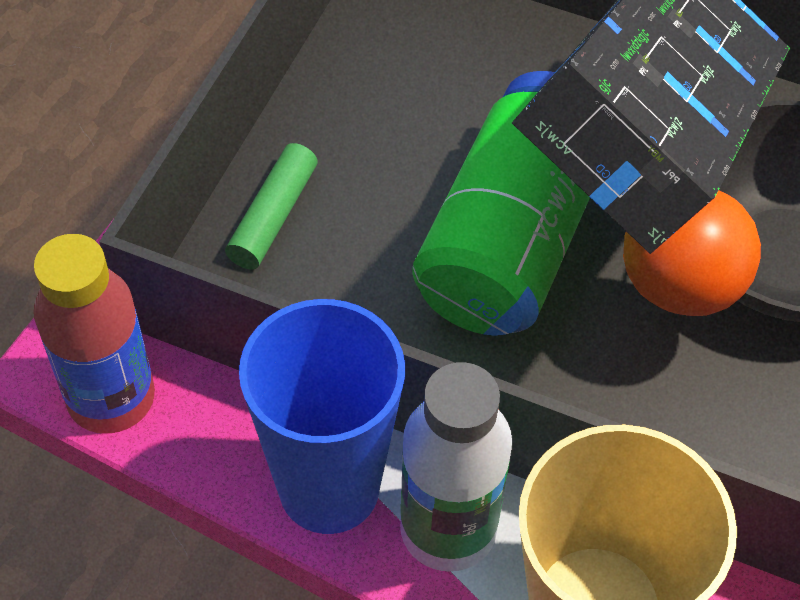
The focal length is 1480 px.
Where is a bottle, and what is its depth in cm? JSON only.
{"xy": [91, 336], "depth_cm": 65.0}
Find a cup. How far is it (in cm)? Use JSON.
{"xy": [324, 394], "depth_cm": 68.1}
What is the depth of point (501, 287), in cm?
70.2
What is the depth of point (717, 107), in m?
0.657
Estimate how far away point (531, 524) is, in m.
0.620
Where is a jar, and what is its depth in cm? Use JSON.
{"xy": [500, 226], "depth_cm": 70.6}
